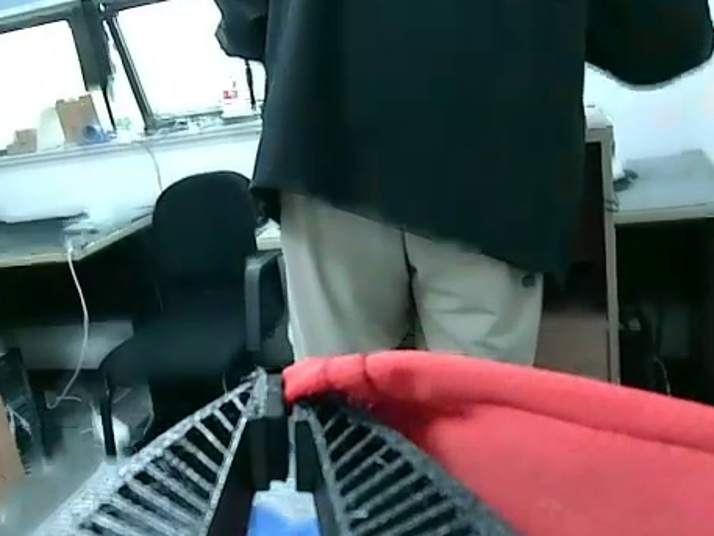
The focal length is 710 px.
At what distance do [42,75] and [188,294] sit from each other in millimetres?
1012

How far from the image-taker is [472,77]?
71.7 cm

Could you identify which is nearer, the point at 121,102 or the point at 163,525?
the point at 163,525

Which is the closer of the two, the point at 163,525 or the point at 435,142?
the point at 163,525

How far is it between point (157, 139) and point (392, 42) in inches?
61.48

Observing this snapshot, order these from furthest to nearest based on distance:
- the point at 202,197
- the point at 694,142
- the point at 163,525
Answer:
the point at 202,197
the point at 694,142
the point at 163,525

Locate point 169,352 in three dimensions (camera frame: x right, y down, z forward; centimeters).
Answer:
(-44.9, 20.2, 168.0)

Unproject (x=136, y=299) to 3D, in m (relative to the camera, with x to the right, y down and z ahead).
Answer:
(-0.670, 0.095, 2.128)

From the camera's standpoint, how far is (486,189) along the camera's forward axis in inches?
29.23

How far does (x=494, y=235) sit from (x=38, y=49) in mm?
2094

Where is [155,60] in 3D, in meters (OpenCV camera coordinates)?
(-0.648, -0.668, 2.258)

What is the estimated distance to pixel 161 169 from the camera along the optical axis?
2.158m

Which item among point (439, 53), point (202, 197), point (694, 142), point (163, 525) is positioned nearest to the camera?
point (163, 525)

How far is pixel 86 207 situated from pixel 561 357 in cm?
159.5

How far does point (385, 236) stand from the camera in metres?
0.823

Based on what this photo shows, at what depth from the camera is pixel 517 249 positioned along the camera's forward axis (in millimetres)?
758

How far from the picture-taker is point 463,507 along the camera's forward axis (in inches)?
3.65

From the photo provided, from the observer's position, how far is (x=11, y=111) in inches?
94.91

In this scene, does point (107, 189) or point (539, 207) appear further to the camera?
point (107, 189)

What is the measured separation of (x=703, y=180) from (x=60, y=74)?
1.953 metres

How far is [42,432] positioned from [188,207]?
2.562 feet

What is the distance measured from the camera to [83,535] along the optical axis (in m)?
0.086

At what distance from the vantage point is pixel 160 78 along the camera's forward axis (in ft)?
7.454
